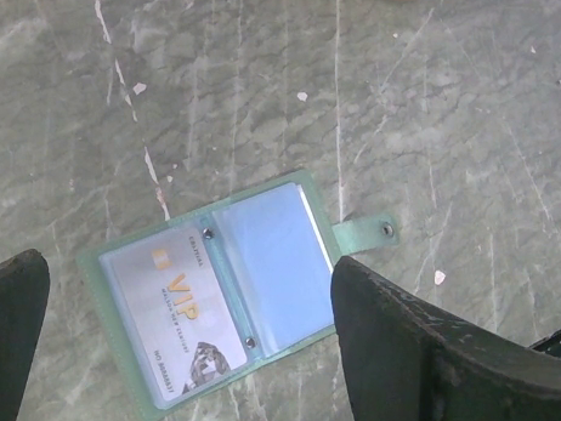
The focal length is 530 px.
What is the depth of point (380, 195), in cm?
36.7
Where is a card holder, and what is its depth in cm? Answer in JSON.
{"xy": [209, 285], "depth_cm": 31.0}
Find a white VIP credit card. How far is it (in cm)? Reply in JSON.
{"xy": [170, 289], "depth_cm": 30.2}
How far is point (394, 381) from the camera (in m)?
0.10
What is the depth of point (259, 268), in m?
0.32
